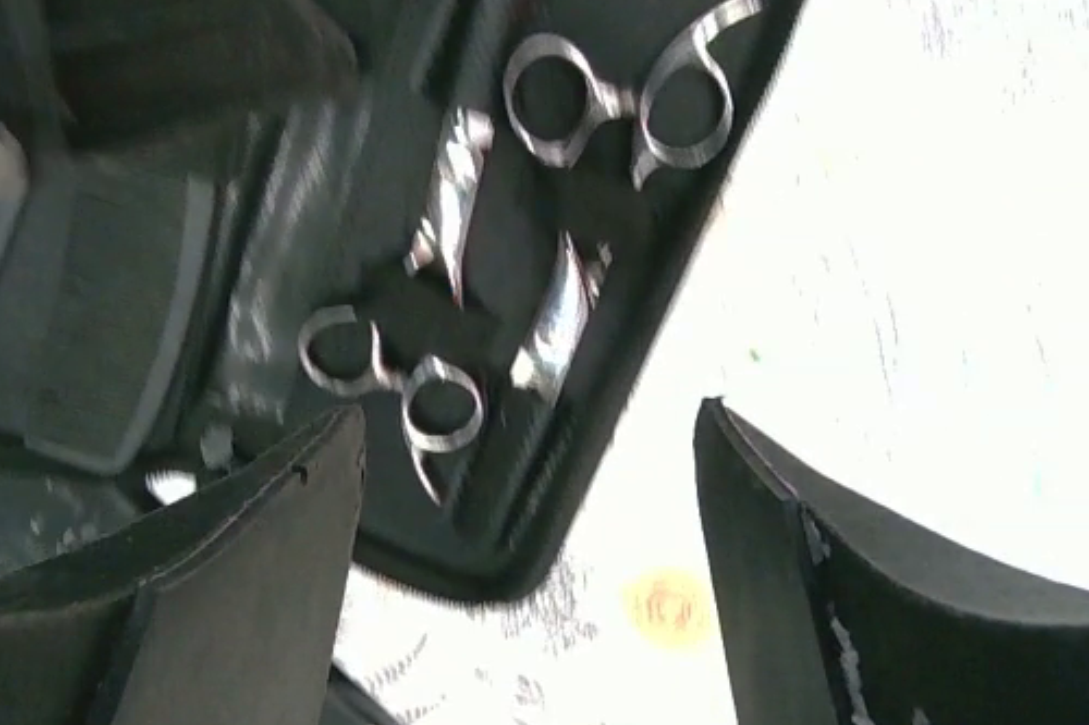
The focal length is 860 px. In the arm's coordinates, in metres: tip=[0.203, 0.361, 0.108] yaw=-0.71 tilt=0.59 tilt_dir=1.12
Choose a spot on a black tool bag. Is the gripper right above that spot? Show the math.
Black tool bag: pixel (238, 11)
Spot straight below the gripper: (585, 294)
Gap right in the image ≈ -0.069 m
Gap up in the image ≈ 0.069 m
Image right, in the arm's axes = (cos(yaw), sin(yaw)) = (cos(-0.71), sin(-0.71)) = (0.758, -0.652)
Image up, in the arm's axes = (-sin(yaw), cos(yaw)) = (0.652, 0.758)
Move = gap right × image right + gap up × image up = -0.069 × (0.758, -0.652) + 0.069 × (0.652, 0.758) = (-0.007, 0.097) m
Goal = tip + move = (0.203, 0.361) + (-0.007, 0.097) = (0.196, 0.458) m
Distance to move = √((-0.007)² + 0.097²) = 0.097 m
Lined up (within 0.02 m)? 0.097 ≥ 0.02, so no
